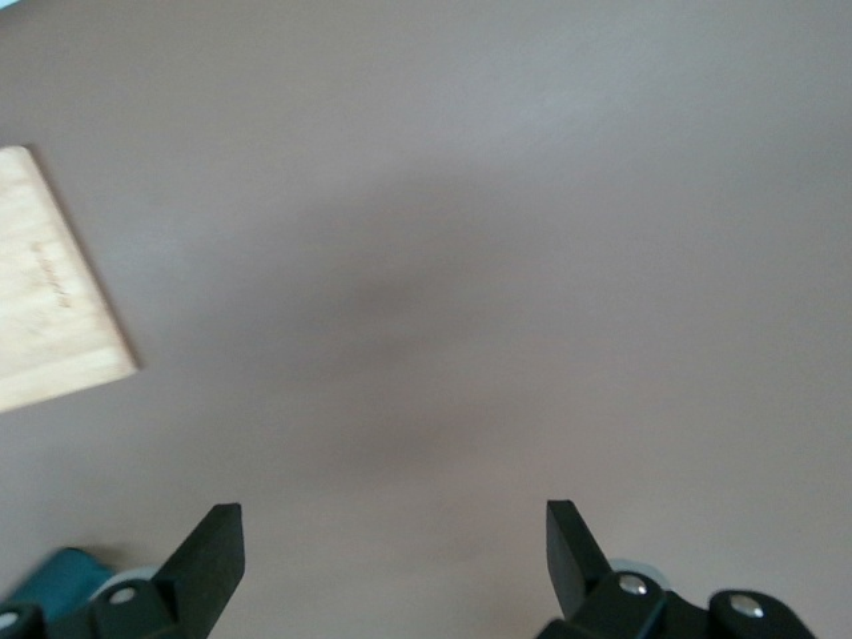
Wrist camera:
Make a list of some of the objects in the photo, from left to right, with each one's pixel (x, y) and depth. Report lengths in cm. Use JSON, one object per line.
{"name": "wooden cutting board", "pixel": [59, 336], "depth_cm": 52.5}
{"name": "teal cylindrical object", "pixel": [63, 583], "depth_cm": 59.5}

